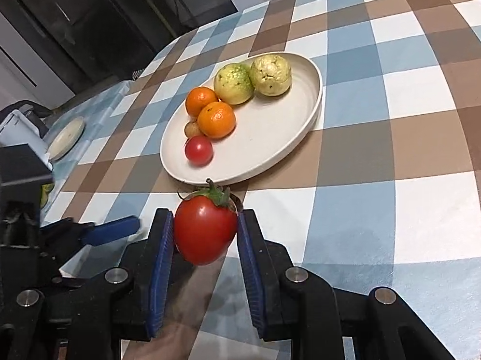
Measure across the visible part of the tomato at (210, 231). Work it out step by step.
Actual size ≈ 2.9 cm
Edge pixels: (188, 197), (224, 252)
Size in the image = sqrt((224 - 188)^2 + (252 - 197)^2) = 66 px
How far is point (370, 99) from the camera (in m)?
0.26
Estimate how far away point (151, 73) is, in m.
0.69
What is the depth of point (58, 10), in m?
2.43
